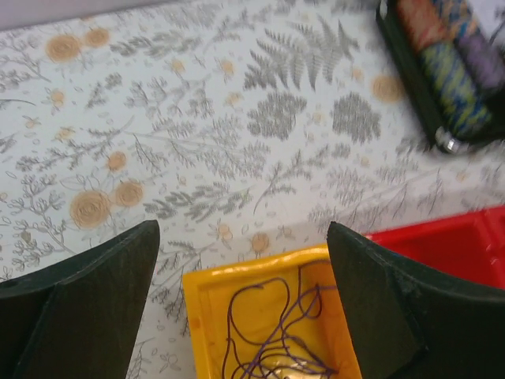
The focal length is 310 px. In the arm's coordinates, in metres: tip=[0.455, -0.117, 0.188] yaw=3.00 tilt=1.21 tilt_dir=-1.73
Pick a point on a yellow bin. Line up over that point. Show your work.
Yellow bin: pixel (226, 278)
Where the gripper would land: (235, 265)
Offset right in the image ≈ -0.008 m
Offset up in the image ≈ -0.017 m
Image right, in the arm's axes = (cos(yaw), sin(yaw)) = (cos(3.00), sin(3.00)) = (-0.990, 0.141)
Image up, in the arm's axes = (-sin(yaw), cos(yaw)) = (-0.141, -0.990)
Move = offset right × image right + offset up × image up = -0.008 × (-0.990, 0.141) + (-0.017) × (-0.141, -0.990) = (0.010, 0.016) m
Goal = tip + move = (0.455, -0.117) + (0.010, 0.016) = (0.465, -0.101) m
Length of the move = √(0.010² + 0.016²) = 0.019 m
Lined up to begin with (within 0.02 m)? 0.019 < 0.02, so yes
